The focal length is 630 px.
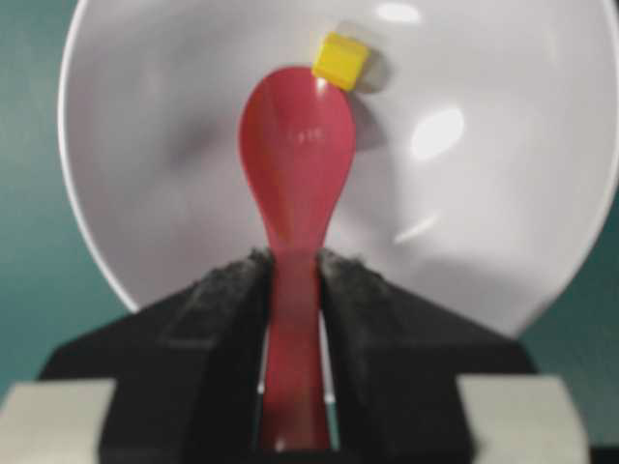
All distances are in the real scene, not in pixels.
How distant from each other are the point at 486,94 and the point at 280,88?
65mm

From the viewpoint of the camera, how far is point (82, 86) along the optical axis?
19.2cm

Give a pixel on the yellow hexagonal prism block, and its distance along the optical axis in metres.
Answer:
(341, 61), 0.196 metres

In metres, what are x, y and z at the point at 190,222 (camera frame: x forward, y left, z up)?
(0.216, 0.040, 0.006)

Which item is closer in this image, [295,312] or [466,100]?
[295,312]

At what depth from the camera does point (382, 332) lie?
0.314ft

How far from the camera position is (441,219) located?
0.680ft

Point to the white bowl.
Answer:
[503, 194]

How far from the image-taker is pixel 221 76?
0.220 metres

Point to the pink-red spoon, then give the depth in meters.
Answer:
(293, 164), 0.183 meters

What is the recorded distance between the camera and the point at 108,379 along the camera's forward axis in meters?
0.069

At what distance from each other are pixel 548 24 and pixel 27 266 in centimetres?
22.7

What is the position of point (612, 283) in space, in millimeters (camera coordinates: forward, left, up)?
(221, -108, -15)

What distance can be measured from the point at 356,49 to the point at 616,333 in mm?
135

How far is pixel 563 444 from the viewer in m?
0.071

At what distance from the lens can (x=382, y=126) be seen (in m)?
0.221

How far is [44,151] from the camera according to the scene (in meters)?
0.269

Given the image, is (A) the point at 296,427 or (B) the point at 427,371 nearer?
(B) the point at 427,371

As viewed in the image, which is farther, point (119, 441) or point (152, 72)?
point (152, 72)
